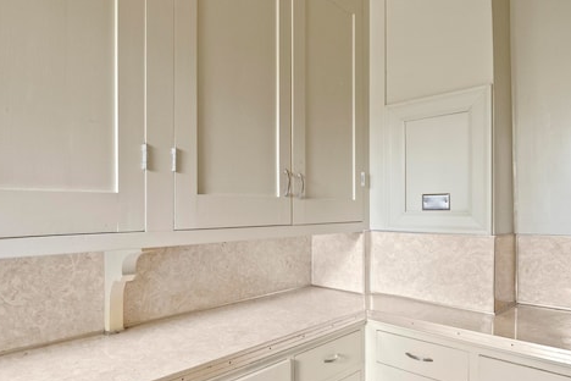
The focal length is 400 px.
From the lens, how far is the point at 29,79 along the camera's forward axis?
0.88m

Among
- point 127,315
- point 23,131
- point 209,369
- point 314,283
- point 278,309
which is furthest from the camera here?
point 314,283

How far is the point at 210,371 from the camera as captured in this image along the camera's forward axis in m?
1.05

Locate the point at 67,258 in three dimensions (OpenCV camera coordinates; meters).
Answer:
(-0.67, 0.21, 1.19)

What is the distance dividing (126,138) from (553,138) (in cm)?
172

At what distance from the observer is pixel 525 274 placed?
6.05 ft

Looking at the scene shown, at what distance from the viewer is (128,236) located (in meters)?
1.05

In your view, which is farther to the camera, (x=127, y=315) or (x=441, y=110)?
(x=441, y=110)

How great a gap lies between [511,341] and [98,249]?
1294mm

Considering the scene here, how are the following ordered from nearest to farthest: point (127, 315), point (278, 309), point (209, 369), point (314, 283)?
point (209, 369), point (127, 315), point (278, 309), point (314, 283)

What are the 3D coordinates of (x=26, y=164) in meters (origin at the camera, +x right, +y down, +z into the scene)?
(-0.58, -0.06, 0.87)

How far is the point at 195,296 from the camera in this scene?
5.13 ft

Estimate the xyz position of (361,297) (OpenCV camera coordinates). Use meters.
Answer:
(0.35, 0.49, 1.89)

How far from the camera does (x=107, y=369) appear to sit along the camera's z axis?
0.96 m

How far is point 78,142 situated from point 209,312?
87 cm

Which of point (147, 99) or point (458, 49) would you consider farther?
point (458, 49)

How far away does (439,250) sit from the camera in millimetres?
1788

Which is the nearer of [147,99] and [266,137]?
[147,99]

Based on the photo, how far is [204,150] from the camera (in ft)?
4.07

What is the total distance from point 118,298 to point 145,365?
1.08 feet

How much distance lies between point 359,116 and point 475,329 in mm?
1005

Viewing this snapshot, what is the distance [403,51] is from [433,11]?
197 mm

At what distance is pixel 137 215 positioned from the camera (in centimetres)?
106
